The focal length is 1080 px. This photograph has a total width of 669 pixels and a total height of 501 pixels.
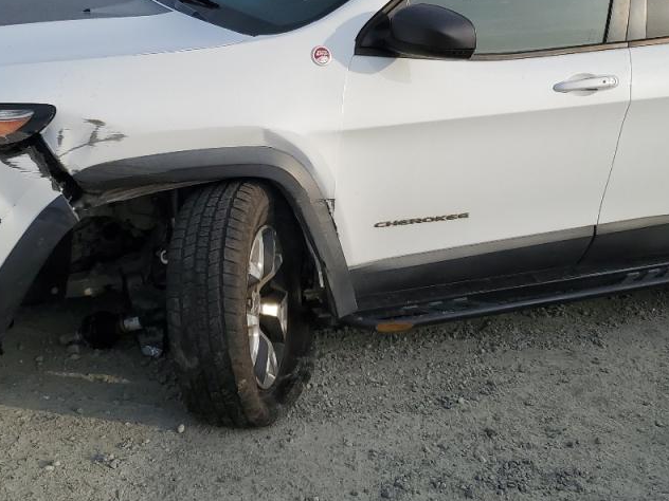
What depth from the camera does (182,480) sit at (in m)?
3.23

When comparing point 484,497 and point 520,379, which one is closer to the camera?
point 484,497

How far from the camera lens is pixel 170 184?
10.7 feet

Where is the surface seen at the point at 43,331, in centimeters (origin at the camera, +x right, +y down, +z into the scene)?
(-108, 30, 400)

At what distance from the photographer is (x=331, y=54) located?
11.2 ft

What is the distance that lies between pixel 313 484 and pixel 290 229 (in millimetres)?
834

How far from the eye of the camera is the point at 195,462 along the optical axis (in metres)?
3.32

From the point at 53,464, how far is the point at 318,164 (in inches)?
47.7

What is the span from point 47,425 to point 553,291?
1903 mm

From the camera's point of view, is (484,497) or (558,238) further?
(558,238)

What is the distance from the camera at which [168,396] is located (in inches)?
144

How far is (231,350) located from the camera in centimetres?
329

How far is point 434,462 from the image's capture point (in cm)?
346

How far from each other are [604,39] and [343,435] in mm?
1720

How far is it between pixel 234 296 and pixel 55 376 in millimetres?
859

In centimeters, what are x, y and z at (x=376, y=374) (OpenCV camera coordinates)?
(15, 46, 400)

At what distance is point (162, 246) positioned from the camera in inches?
140

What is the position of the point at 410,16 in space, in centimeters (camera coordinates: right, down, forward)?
(24, -74, 335)

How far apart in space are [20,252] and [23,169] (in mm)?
243

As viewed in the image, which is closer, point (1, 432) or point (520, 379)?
point (1, 432)

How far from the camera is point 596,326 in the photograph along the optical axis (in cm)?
462
